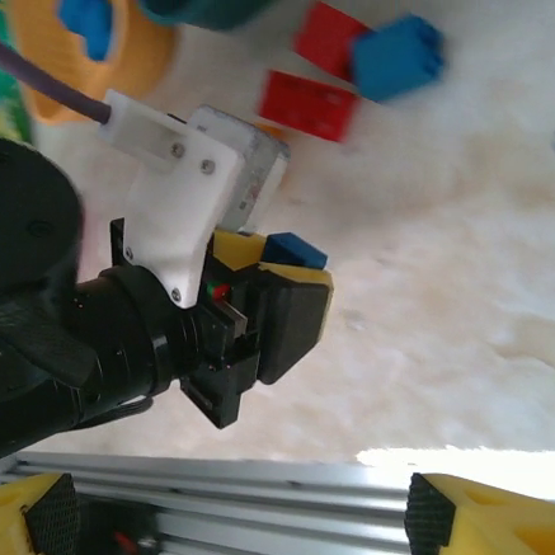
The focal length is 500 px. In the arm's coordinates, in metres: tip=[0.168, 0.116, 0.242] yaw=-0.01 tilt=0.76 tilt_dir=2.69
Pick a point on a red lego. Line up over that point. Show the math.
Red lego: at (311, 107)
Where the gripper would land: (526, 321)
Error right in the picture ≈ -0.130 m
Error up in the picture ≈ 0.131 m
Picture right, in the arm's axes = (cos(yaw), sin(yaw)) = (cos(-0.01), sin(-0.01)) = (1.000, -0.010)
Picture up, in the arm's axes = (-sin(yaw), cos(yaw)) = (0.010, 1.000)
Move = error right × picture right + error up × picture up = -0.130 × (1.000, -0.010) + 0.131 × (0.010, 1.000) = (-0.129, 0.132) m
Goal = tip + move = (0.168, 0.116) + (-0.129, 0.132) = (0.039, 0.248) m
Length of the move = √((-0.129)² + 0.132²) = 0.185 m
Already lined up (within 0.02 m)? 0.185 ≥ 0.02, so no
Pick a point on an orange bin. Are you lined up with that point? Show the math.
Orange bin: at (142, 48)
Where the gripper would land: (526, 321)
Error right in the picture ≈ -0.280 m
Error up in the picture ≈ 0.196 m
Picture right, in the arm's axes = (cos(yaw), sin(yaw)) = (cos(-0.01), sin(-0.01)) = (1.000, -0.010)
Picture up, in the arm's axes = (-sin(yaw), cos(yaw)) = (0.010, 1.000)
Move = error right × picture right + error up × picture up = -0.280 × (1.000, -0.010) + 0.196 × (0.010, 1.000) = (-0.278, 0.199) m
Goal = tip + move = (0.168, 0.116) + (-0.278, 0.199) = (-0.110, 0.315) m
Length of the move = √((-0.278)² + 0.199²) = 0.342 m
Lined up (within 0.02 m)? 0.342 ≥ 0.02, so no
